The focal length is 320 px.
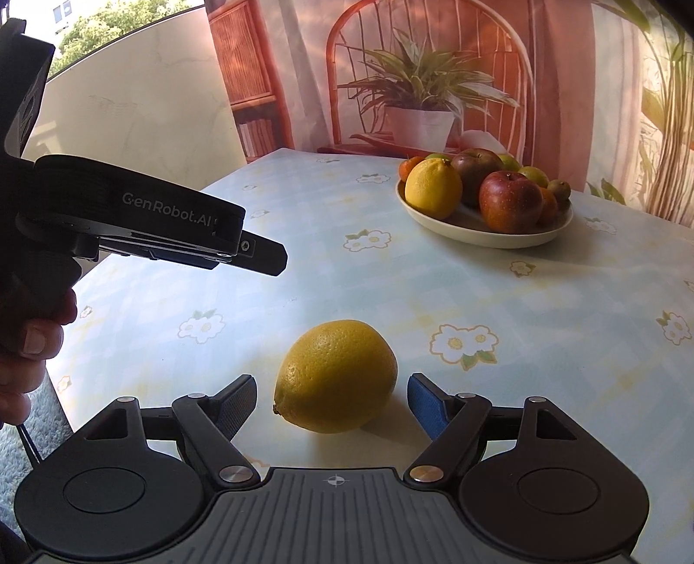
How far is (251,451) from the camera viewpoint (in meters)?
0.165

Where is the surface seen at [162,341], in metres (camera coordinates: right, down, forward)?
(-0.143, 0.032, 0.246)

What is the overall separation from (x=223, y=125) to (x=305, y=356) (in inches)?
41.53

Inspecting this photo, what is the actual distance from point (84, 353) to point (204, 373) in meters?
0.160

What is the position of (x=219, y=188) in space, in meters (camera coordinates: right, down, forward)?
(-0.196, -0.200, 0.517)

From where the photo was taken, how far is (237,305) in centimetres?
26.5

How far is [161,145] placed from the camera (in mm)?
879

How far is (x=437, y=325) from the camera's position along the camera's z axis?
21.4cm

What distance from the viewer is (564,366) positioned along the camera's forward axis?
16.6 centimetres

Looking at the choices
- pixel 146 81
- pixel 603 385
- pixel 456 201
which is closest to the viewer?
pixel 603 385

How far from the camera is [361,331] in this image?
13.4 centimetres

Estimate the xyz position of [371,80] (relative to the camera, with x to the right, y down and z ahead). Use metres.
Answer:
(0.077, -0.431, 0.516)

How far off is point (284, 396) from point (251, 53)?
795 mm

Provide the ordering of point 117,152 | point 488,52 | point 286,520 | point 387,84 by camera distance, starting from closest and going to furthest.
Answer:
point 286,520, point 488,52, point 387,84, point 117,152

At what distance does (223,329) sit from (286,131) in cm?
63.3

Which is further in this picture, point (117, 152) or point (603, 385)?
point (117, 152)

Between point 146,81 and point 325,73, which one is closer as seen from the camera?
point 325,73

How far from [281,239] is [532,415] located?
0.984ft

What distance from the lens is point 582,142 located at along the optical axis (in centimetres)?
37.4

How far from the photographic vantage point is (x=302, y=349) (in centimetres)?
13.1

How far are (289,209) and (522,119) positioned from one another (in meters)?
0.425

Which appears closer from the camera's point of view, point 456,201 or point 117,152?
point 456,201

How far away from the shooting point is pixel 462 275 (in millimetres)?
248
